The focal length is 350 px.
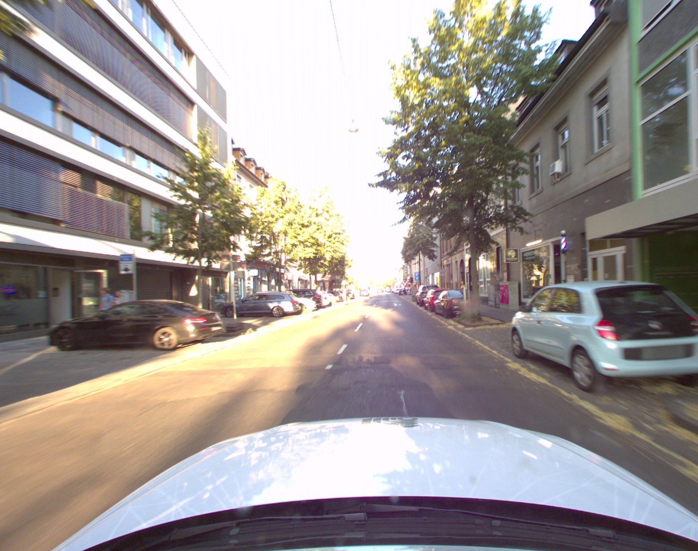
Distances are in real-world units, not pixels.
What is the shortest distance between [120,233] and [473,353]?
56.2ft

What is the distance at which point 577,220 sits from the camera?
38.2 ft

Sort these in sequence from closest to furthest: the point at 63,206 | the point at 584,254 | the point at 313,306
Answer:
1. the point at 584,254
2. the point at 63,206
3. the point at 313,306

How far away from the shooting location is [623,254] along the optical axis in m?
9.63

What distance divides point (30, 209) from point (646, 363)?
58.3ft

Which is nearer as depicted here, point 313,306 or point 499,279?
point 499,279

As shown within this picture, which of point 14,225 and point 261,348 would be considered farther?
point 14,225

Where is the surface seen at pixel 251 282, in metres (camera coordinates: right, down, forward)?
(-8.58, 0.65, 32.47)

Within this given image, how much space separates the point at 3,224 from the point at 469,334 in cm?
1524

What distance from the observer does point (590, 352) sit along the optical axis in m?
4.33

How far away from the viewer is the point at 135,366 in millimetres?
8315

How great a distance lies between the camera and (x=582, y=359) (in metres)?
4.56

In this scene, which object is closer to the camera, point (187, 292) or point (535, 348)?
point (535, 348)

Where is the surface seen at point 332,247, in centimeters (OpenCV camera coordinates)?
(-154, -283, 3629)

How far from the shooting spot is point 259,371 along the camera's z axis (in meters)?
6.80

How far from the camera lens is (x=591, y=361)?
14.2ft

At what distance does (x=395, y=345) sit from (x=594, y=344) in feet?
17.5

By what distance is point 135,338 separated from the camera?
10.4 metres

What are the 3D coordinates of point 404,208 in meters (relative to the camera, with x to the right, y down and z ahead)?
(2.14, -2.45, 12.77)

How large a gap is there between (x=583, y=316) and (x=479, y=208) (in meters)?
9.85

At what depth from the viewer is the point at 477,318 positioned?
13.5 m

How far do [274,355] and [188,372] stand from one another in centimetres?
190

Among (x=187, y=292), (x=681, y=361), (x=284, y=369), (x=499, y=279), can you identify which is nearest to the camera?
(x=681, y=361)
